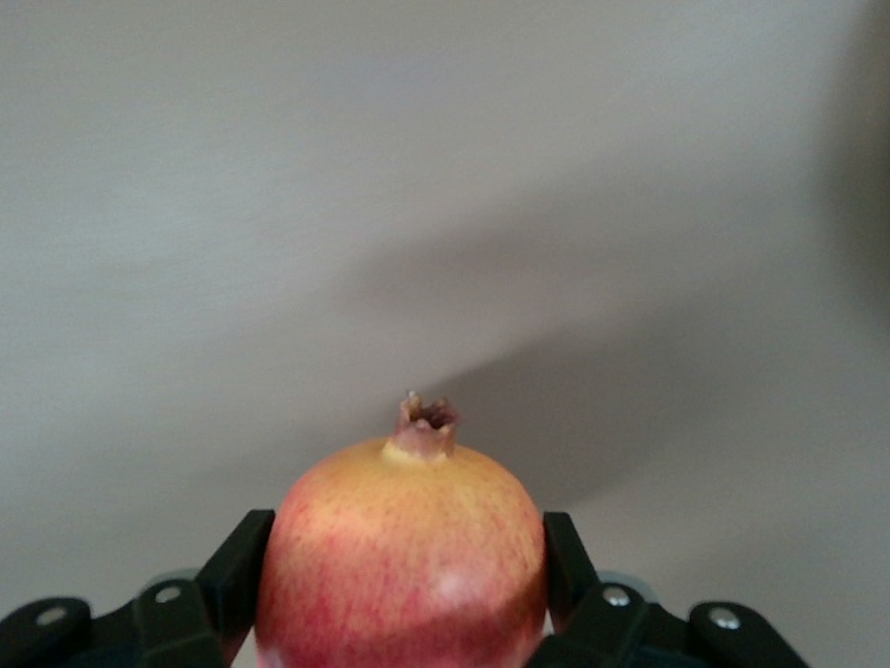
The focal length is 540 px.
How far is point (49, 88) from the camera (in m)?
0.206
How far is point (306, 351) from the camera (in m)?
0.231
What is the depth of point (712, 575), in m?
0.261
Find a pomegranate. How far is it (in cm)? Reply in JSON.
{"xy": [406, 549], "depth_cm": 11.0}
